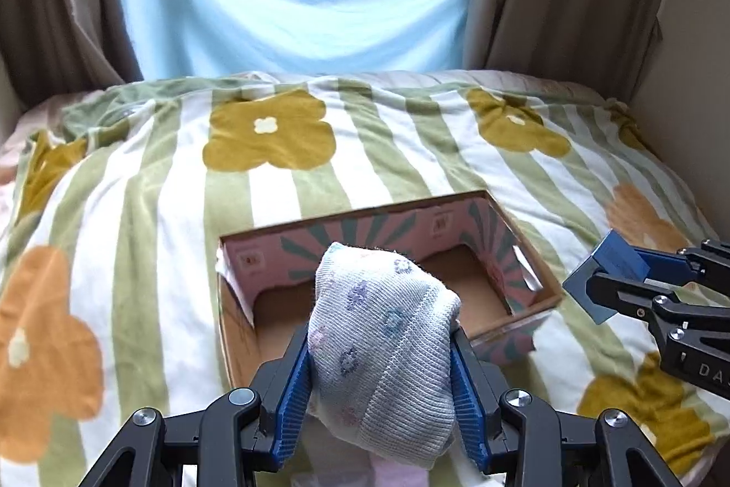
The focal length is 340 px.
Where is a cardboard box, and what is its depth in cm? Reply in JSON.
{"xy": [461, 237], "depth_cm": 43.7}
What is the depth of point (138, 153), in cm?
45.8
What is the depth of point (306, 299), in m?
0.390
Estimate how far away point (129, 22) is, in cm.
60.8
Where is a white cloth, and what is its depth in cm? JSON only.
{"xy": [381, 319], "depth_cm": 11.4}
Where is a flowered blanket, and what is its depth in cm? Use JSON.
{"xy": [115, 217], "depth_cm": 37.6}
